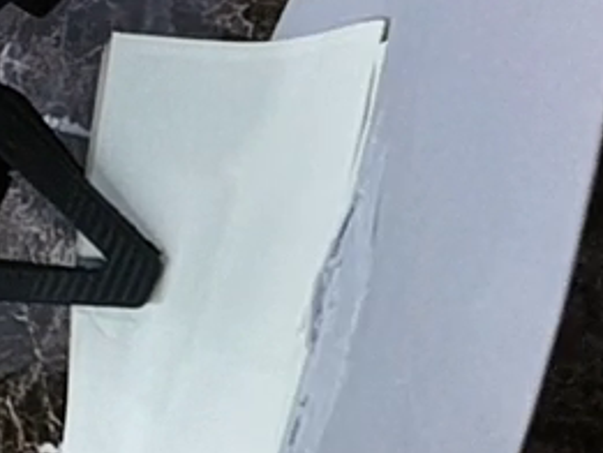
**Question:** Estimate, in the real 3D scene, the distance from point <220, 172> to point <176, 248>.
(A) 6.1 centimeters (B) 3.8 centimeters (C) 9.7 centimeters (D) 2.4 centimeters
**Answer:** (D) 2.4 centimeters

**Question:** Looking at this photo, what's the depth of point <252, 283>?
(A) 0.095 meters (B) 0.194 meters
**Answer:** (B) 0.194 meters

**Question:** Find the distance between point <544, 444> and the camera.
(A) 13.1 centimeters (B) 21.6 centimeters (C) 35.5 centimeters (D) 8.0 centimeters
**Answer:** (A) 13.1 centimeters

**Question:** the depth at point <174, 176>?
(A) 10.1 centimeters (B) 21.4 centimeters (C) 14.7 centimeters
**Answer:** (B) 21.4 centimeters

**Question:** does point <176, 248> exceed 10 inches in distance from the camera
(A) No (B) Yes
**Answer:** (A) No

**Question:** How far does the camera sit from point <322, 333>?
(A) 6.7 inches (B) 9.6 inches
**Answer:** (A) 6.7 inches

